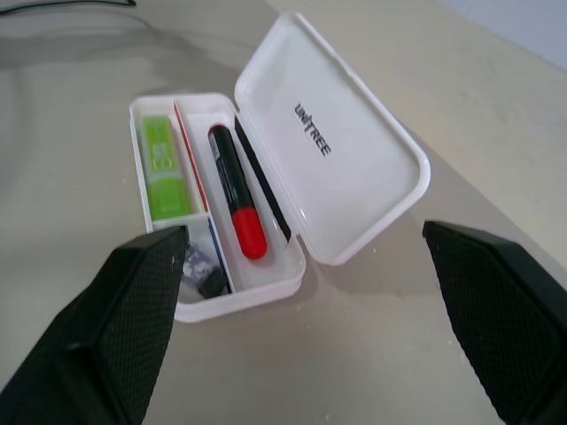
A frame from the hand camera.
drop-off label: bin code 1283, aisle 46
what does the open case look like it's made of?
It looks like white plastic.
Out of the red marker at <237, 197> and the surface at <462, 105>, which one is the farther away?
the surface at <462, 105>
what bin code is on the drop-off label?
1283
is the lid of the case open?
Yes, it's open.
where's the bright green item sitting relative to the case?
It's inside the white case, in a compartment on the left side.
If I'm looking through this camera, how far away is the surface at <330, 153> in cm?
21.5 centimeters
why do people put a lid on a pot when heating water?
The lid traps heat and steam, so the water boils faster.
